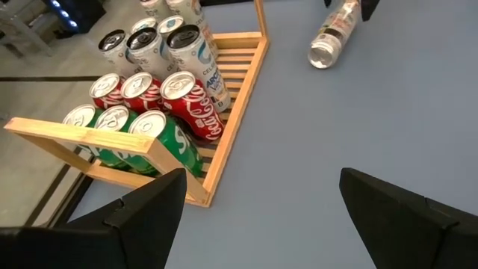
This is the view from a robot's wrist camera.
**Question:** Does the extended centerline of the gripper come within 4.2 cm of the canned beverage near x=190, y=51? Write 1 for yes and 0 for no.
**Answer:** 0

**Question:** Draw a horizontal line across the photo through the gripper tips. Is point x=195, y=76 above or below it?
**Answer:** above

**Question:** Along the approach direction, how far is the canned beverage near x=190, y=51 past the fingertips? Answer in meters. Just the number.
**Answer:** 0.256

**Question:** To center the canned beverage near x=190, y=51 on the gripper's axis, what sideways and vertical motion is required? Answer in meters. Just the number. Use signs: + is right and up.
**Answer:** (-0.081, 0.052)

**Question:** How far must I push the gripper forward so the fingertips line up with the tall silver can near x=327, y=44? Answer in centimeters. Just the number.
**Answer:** 34.0

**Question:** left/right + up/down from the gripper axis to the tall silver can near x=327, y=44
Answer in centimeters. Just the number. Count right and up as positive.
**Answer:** (13.5, 6.2)

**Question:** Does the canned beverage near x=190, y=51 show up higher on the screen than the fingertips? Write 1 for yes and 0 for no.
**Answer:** 1

